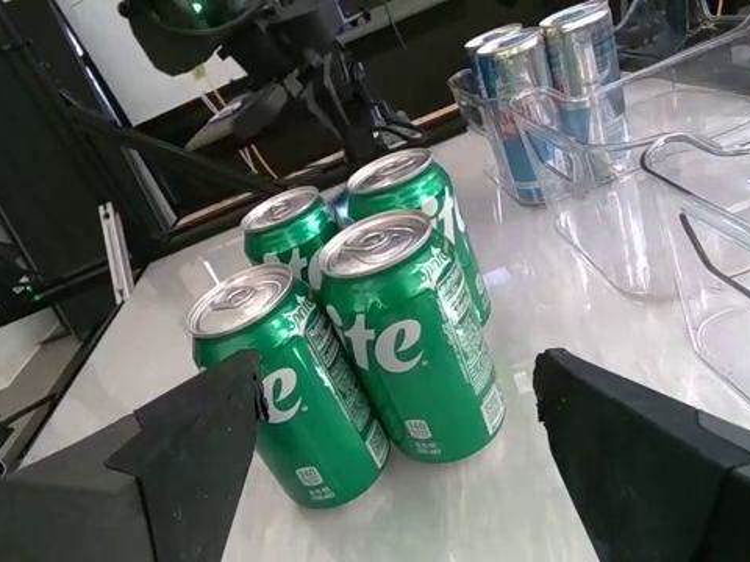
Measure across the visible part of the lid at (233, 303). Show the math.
Actual size ≈ 5.2 cm
Endpoints: (188, 326), (291, 275)
Size in the image = sqrt((291 - 188)^2 + (326 - 275)^2) = 115 px
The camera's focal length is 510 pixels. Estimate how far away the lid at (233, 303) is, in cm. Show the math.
Distance from the camera = focal length * actual size / size in the image = 510 * 5.2 / 115 = 23.1 cm
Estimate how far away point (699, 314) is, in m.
0.287
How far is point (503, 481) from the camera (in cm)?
24.7
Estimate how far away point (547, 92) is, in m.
0.413
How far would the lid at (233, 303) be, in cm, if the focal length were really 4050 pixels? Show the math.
Distance from the camera = focal length * actual size / size in the image = 4050 * 5.2 / 115 = 183.1 cm
